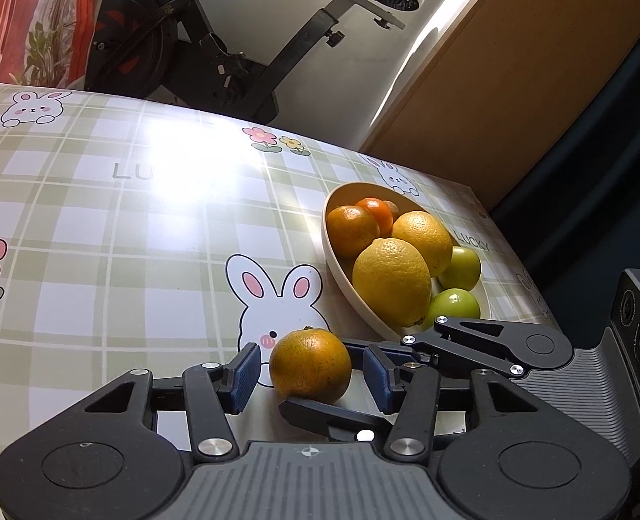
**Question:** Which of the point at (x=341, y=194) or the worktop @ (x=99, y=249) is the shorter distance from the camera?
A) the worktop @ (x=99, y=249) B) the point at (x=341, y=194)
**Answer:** A

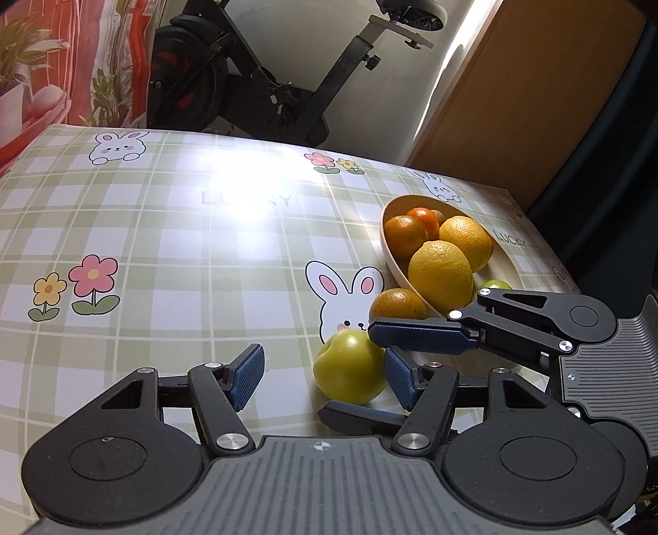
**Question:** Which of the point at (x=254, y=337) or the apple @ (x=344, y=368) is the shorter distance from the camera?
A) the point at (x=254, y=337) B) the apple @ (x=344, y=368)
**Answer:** B

